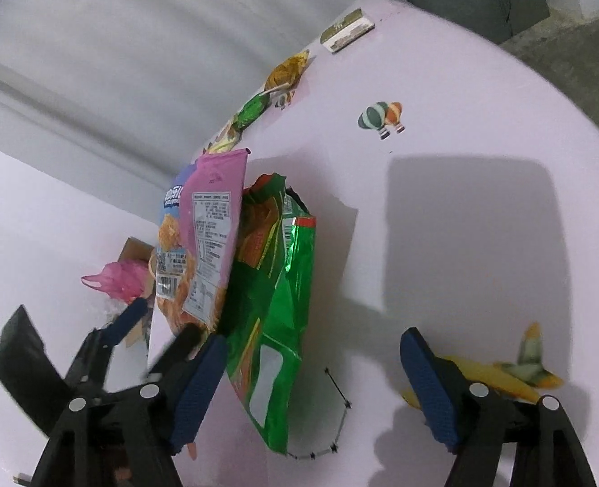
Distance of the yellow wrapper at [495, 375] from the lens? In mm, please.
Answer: 81
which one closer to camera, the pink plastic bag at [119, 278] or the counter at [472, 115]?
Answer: counter
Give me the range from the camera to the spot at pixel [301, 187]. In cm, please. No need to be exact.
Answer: 24
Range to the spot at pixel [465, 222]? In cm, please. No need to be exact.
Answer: 12
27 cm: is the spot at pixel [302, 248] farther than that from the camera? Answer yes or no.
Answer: No
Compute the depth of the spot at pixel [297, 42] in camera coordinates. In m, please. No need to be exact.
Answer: 0.75
